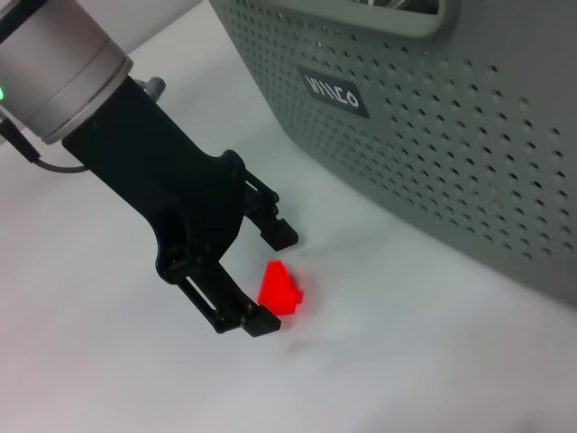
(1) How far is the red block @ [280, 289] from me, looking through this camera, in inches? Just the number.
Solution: 12.7
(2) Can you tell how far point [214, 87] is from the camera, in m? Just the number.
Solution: 0.560
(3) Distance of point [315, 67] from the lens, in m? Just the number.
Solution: 0.274
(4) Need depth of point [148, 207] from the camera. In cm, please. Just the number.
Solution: 24.8
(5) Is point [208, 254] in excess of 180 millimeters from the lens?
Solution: Yes
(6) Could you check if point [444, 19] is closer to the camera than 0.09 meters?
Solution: No
